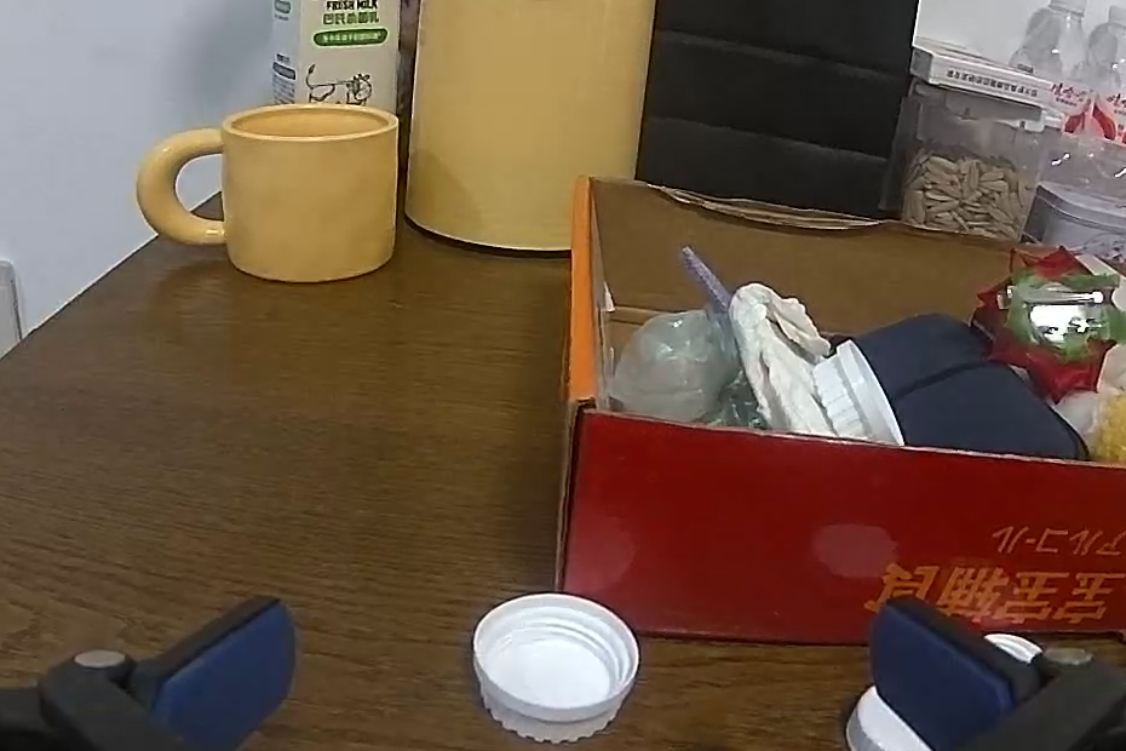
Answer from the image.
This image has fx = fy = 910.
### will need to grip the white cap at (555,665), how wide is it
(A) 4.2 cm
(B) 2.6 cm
A

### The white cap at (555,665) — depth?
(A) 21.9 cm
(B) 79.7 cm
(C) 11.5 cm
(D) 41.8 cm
A

